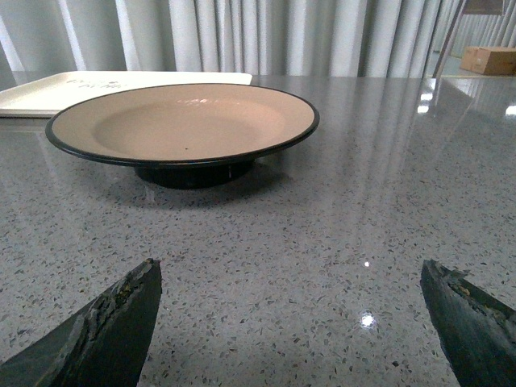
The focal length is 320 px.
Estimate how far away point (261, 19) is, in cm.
63.4
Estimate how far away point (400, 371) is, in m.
0.129
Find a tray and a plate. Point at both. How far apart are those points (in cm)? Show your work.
Tray: pixel (48, 92), depth ≈ 54.9 cm
Plate: pixel (182, 121), depth ≈ 34.0 cm
Offset in the image plane ≈ 29.9 cm
Depth offset = 54.9 − 34.0 = 20.9 cm
Distance = √(offset in the image plane² + depth offset²) = √(29.9² + 20.9²) = 36.5 cm
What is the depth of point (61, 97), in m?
0.519
